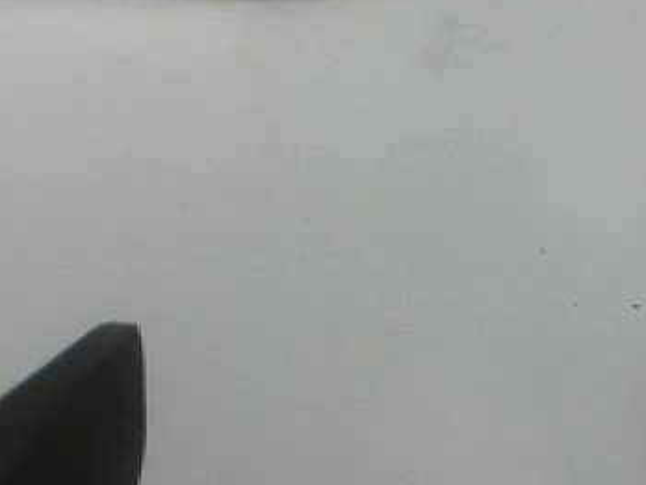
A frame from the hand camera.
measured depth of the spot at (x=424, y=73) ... 490 mm
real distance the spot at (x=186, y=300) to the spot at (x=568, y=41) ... 246 mm
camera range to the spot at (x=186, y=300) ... 424 mm
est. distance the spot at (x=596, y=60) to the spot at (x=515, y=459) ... 229 mm
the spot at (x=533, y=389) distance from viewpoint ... 380 mm
